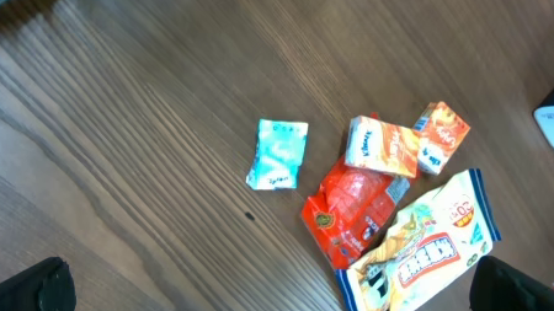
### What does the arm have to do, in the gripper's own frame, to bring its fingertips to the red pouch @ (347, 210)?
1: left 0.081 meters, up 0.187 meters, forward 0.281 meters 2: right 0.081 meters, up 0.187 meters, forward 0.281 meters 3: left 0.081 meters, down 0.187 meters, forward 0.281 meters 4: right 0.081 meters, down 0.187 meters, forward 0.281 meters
4

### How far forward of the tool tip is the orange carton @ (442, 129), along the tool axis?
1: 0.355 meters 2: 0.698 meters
1

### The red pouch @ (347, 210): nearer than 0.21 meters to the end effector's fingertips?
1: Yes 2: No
2

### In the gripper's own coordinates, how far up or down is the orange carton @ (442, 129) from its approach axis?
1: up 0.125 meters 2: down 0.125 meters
2

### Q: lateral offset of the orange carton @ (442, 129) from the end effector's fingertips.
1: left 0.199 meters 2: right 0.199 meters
2

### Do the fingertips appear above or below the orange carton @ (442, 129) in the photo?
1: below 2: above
1

